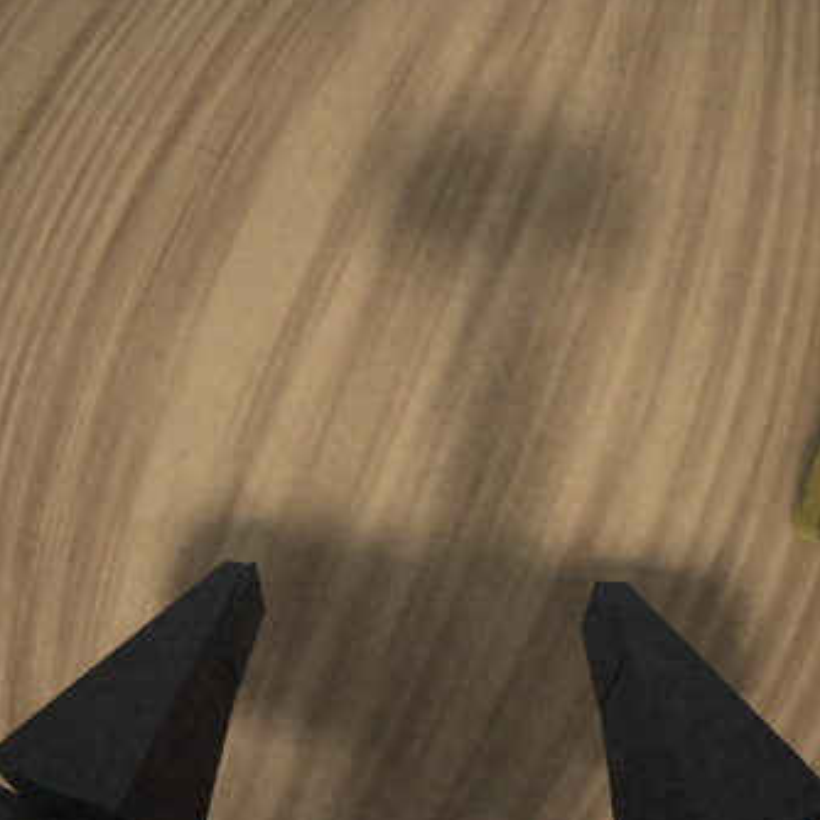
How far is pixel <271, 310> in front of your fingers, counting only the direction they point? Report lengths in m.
0.045 m
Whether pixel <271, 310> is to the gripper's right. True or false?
false
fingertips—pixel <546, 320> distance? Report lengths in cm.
6.8 cm
